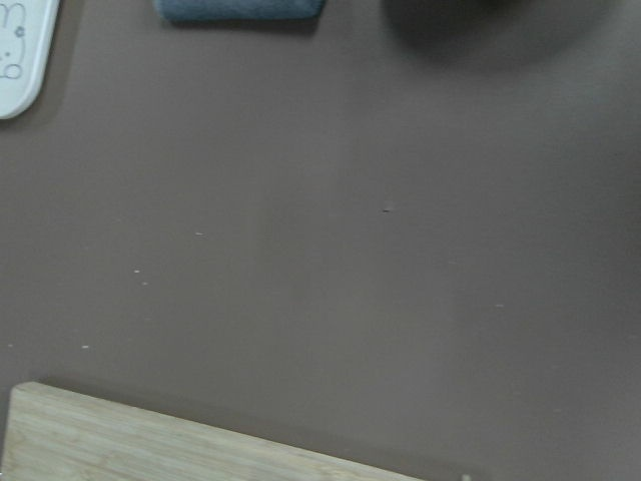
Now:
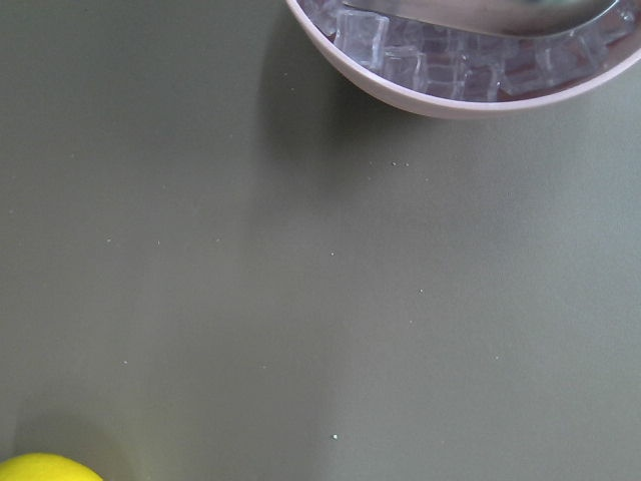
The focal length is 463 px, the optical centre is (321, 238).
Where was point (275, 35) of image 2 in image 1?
out of view
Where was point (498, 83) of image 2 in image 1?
out of view
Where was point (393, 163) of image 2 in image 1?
out of view
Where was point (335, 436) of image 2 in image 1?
out of view
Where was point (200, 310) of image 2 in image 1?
out of view
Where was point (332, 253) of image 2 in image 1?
out of view
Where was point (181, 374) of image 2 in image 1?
out of view
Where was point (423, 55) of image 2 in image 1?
out of view
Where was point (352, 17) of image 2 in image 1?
out of view
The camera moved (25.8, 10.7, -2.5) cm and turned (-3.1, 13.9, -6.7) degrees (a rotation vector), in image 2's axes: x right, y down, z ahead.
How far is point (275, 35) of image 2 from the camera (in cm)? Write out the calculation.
Match in image 1: out of view, so can't triangulate
Depth by eye ≈ 30.0 cm
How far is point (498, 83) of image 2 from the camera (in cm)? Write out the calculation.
Match in image 1: out of view, so can't triangulate
Depth by eye ≈ 24.0 cm
